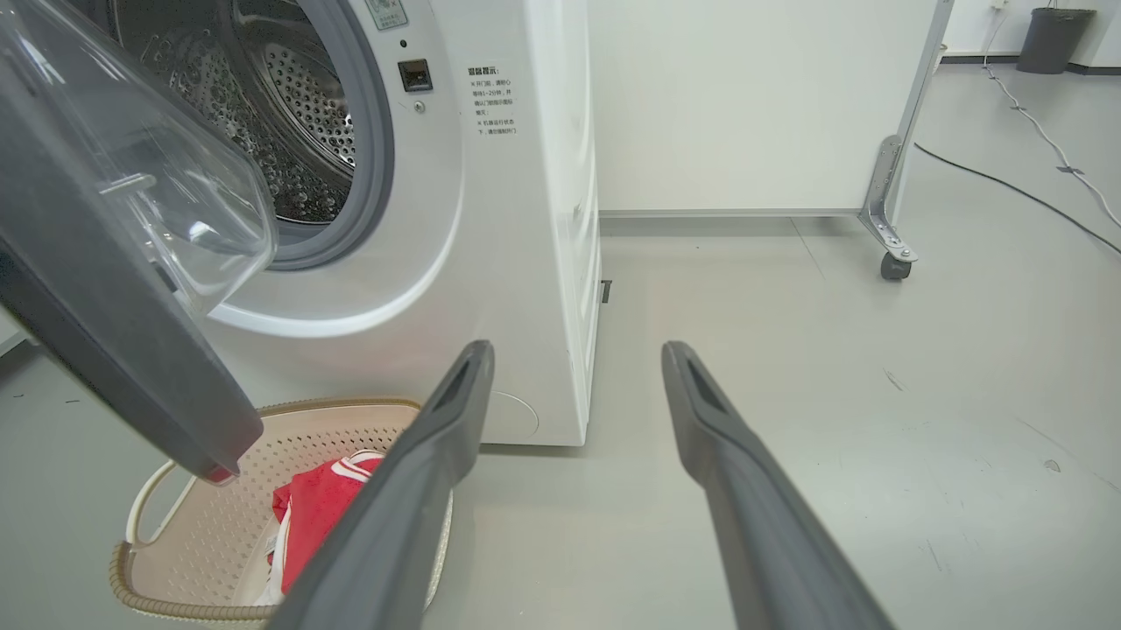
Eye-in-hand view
Can I get the width of the small printed notice at (492, 86)?
3.3 cm.
Is the small printed notice at (492, 86) nearer to the camera than the basket at (188, 576), or the other way round?
The small printed notice.
